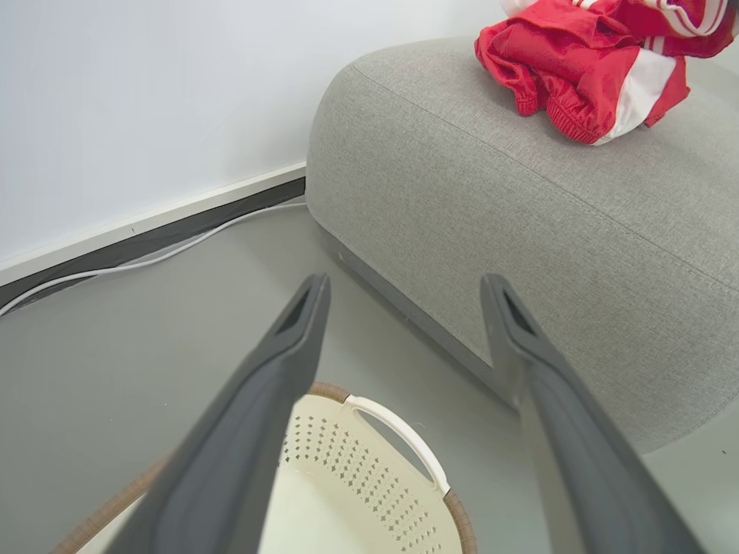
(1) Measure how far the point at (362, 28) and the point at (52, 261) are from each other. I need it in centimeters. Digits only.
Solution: 52.3
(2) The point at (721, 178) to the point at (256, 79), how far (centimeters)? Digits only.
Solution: 53.4
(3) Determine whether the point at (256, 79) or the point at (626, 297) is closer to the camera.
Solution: point at (626, 297)
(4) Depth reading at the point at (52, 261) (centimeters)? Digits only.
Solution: 44.5
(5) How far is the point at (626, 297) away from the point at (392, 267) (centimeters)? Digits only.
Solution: 23.6
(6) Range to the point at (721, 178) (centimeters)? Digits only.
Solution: 30.8
